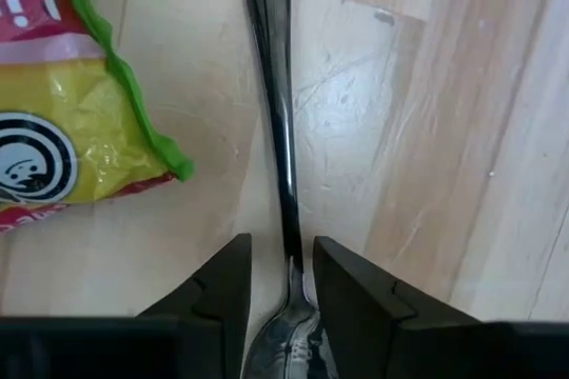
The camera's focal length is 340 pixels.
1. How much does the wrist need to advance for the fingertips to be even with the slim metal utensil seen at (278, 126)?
1.0cm.
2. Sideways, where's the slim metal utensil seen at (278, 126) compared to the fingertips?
0.2cm left.
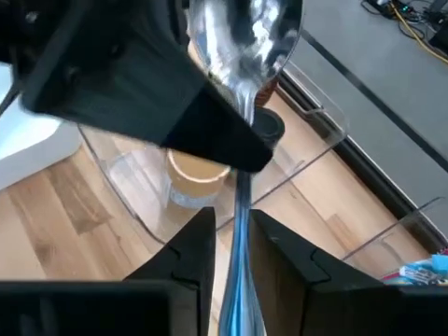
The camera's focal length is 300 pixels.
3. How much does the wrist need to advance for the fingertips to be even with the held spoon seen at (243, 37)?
2.9cm.
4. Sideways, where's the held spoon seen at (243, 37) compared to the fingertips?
0.4cm right.
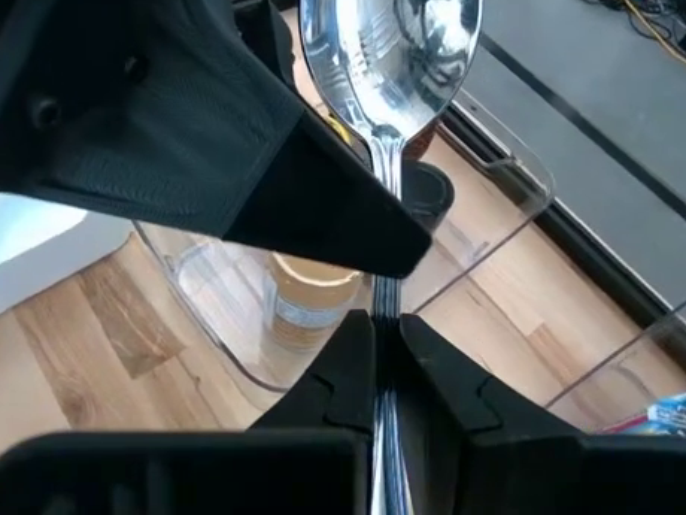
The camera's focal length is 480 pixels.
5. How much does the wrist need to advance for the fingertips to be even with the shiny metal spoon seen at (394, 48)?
1.8cm.
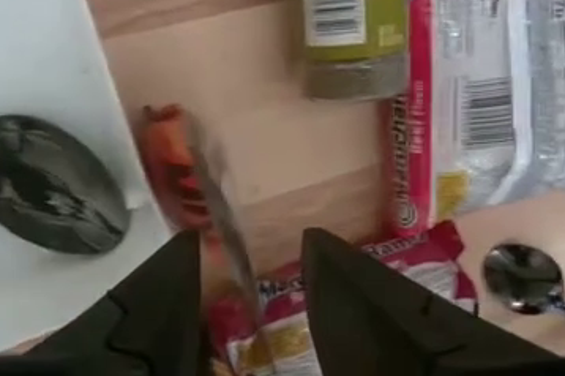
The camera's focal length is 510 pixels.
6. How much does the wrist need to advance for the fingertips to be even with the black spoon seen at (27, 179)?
7.9cm.
